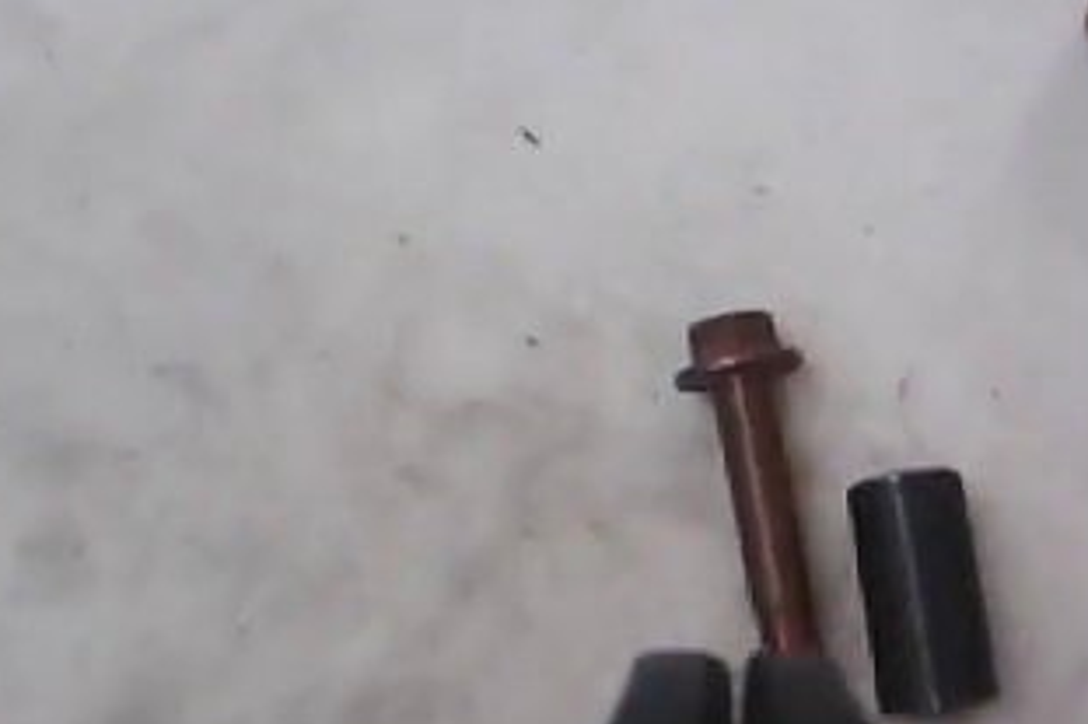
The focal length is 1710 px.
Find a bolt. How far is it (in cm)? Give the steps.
Position in the image: (739, 358)
Endpoints: (734, 312), (756, 623)
Size in the image = √((756 − 734)² + (623 − 312)²) = 312 px
True size ≈ 4.7 cm
Distance from the camera = focal length × true size / size in the image = 1710 × 4.7 / 312 = 25.8 cm
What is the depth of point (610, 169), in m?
0.285
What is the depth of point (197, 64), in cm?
29.6
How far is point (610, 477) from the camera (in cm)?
27.0
